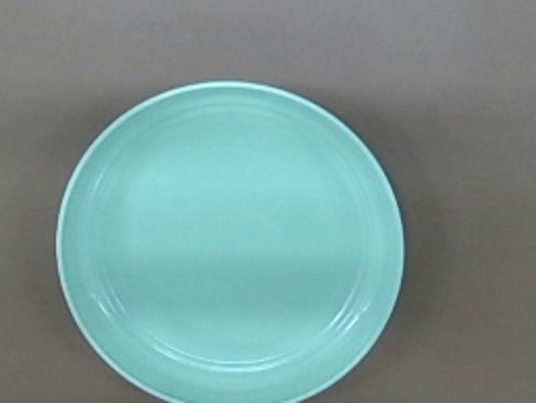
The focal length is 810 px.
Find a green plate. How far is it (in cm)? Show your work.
Location: (229, 237)
Edge pixels: (57, 248), (402, 248)
Apparent span = 402 − 57 = 345 px
Physical span ≈ 19.6 cm
Distance = focal length × physical span / apparent span = 810 × 19.6 / 345 = 46.0 cm
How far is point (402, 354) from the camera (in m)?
0.49
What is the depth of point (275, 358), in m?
0.49
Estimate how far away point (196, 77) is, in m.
0.46
